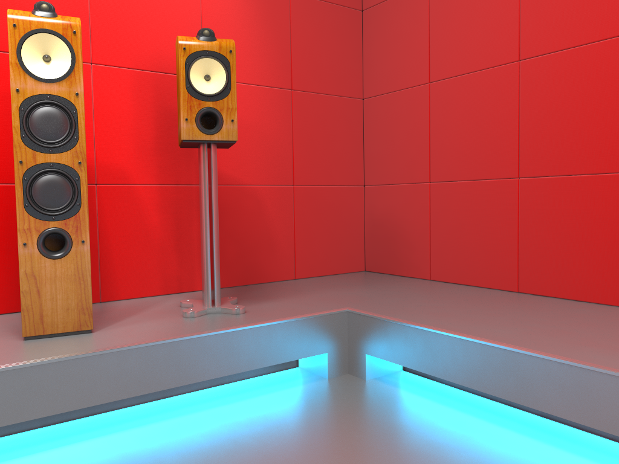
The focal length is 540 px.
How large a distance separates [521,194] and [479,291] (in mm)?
465

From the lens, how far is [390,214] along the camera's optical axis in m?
2.96

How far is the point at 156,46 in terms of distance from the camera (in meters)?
2.38

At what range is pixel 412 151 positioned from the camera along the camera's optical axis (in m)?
2.81

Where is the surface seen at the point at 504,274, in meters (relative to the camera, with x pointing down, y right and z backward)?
(0.19, 0.87, -2.40)

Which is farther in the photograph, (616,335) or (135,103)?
(135,103)

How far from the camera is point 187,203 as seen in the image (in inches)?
97.9

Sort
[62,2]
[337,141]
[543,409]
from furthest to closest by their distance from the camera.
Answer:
[337,141] → [62,2] → [543,409]

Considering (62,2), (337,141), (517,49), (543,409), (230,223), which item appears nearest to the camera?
(543,409)

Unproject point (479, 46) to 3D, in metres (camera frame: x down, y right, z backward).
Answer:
(-0.85, 0.78, -2.45)

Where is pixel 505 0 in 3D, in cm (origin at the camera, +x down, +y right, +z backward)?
(-101, 85, -233)

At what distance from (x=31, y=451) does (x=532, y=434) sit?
138 centimetres

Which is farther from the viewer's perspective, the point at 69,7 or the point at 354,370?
the point at 69,7

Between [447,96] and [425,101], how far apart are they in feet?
0.46

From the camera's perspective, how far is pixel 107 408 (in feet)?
5.67

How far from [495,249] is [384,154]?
864mm

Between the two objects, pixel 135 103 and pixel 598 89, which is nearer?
pixel 598 89

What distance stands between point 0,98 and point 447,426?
77.3 inches

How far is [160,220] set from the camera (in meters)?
2.42

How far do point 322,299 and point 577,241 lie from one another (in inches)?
41.2

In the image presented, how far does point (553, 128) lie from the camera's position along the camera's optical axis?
7.16 feet

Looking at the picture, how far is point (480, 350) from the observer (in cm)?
156

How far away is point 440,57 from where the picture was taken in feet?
8.63
